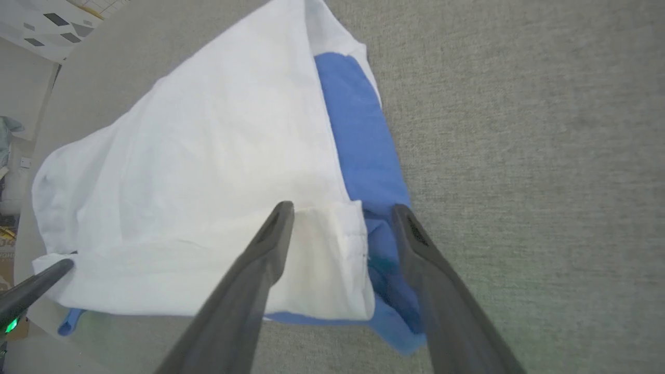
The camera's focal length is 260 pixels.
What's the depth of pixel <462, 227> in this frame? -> 106 mm
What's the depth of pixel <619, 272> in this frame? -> 83 mm
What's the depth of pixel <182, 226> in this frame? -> 151 mm
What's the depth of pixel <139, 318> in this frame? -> 201 mm
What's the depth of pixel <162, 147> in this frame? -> 162 mm
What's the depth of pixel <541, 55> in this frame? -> 103 mm
